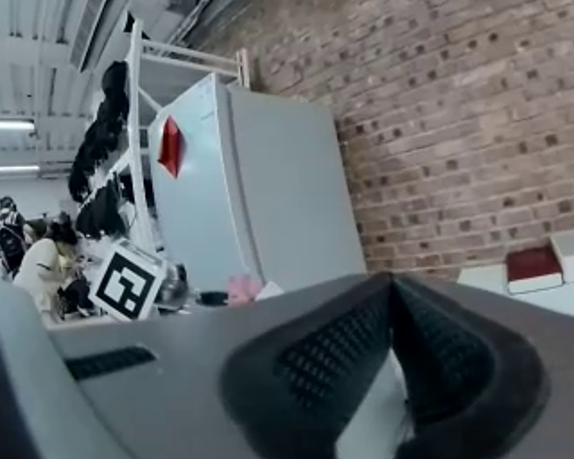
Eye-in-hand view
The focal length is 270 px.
Let me check the distance from the surface at (359,260) to the surface at (434,233). Answer in a sentence. The estimated distance from the surface at (434,233) to the surface at (359,260) is 31.9 centimetres.
Farther one, the surface at (366,15) or the surface at (434,350)? Answer in a sentence. In terms of distance to the camera, between the surface at (366,15) and the surface at (434,350) the larger belongs to the surface at (366,15).
Length of the straight line joining the surface at (366,15) and the surface at (487,165)? Answer in a sentence. Measured in 3D, the distance from the surface at (366,15) to the surface at (487,165) is 81.8 centimetres.
Which is more close to camera, the surface at (434,233) or the surface at (359,260)? Answer in a sentence. In the depth comparison of the surface at (434,233) and the surface at (359,260), the closer one is the surface at (434,233).
distance from camera to the surface at (537,255)? Answer in a sentence. The surface at (537,255) is at a depth of 62.4 centimetres.
Please compute the straight-line distance between the surface at (537,255) and the surface at (434,350). Answer in a sentence. A string stretched from the surface at (537,255) to the surface at (434,350) would measure 88.4 centimetres.
